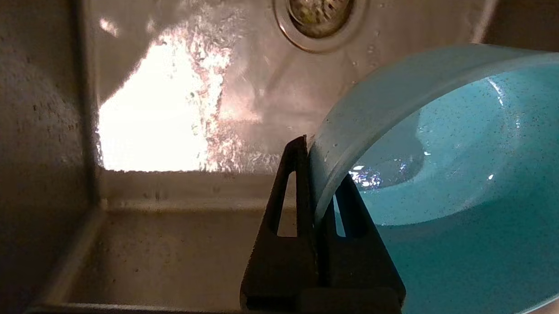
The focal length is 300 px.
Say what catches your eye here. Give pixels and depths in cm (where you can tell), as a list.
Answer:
- bowl [465,184]: 15.7 cm
- drain [320,7]

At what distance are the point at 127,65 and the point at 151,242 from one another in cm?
18.2

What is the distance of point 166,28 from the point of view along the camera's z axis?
0.984ft

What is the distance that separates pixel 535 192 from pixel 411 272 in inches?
2.70

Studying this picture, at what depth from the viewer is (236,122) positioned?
359mm

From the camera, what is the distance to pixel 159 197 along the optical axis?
353mm

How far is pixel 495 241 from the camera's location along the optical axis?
143mm

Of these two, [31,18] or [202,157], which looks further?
[202,157]

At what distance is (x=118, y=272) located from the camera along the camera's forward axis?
0.268 m

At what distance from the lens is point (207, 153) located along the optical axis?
0.360 m

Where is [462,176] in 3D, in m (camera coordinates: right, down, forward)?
(0.098, 0.011, 0.157)

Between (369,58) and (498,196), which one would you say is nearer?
(498,196)

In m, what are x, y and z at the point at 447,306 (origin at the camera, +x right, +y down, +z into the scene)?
(0.078, 0.069, 0.135)

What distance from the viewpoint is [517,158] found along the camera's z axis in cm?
14.2

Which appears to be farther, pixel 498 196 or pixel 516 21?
pixel 516 21

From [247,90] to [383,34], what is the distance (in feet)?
0.614

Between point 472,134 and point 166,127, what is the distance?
291mm

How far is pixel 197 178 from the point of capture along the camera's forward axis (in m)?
0.363
